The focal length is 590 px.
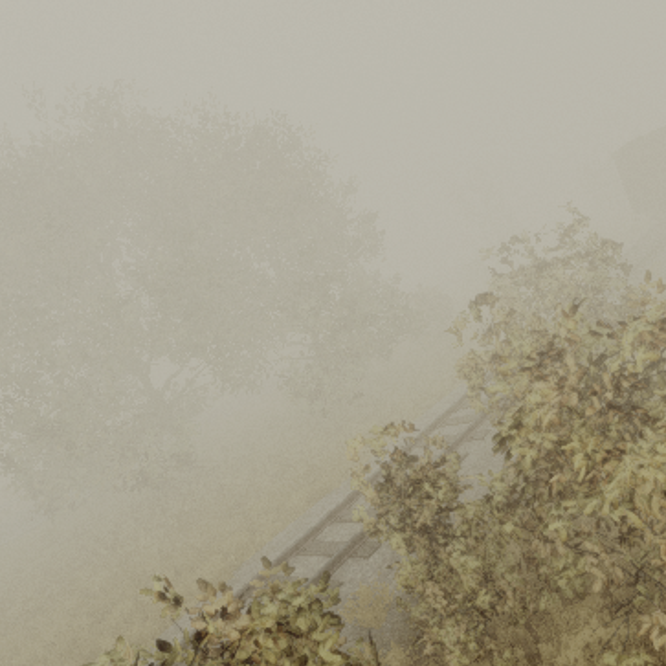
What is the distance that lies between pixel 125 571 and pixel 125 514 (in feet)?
20.5

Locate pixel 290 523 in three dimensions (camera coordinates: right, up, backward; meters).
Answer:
(-0.91, -4.43, -13.88)

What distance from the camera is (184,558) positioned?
1474 centimetres

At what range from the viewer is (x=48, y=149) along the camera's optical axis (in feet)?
74.8

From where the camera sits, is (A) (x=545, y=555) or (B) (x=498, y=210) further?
(B) (x=498, y=210)

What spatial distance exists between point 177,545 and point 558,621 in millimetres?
12435

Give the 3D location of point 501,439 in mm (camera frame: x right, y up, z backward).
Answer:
(1806, -1129, -6062)

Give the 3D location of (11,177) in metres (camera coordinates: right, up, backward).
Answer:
(-9.85, 4.86, -19.61)

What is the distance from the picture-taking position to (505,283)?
13.9m

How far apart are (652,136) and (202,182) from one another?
23471 mm

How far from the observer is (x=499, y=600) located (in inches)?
285

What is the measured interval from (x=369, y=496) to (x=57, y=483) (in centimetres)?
1945

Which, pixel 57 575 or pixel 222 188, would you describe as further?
pixel 222 188

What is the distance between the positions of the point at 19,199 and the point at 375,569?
16.7m

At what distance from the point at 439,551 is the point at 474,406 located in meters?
3.19

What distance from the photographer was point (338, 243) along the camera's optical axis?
82.7 ft

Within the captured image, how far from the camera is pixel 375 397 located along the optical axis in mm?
23173

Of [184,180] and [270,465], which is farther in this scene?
[184,180]

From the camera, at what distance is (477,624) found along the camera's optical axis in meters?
6.73

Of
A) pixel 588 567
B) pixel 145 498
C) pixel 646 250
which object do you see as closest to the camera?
pixel 588 567

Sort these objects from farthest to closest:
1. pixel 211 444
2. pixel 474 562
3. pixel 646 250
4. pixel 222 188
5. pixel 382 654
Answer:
pixel 211 444, pixel 646 250, pixel 222 188, pixel 382 654, pixel 474 562
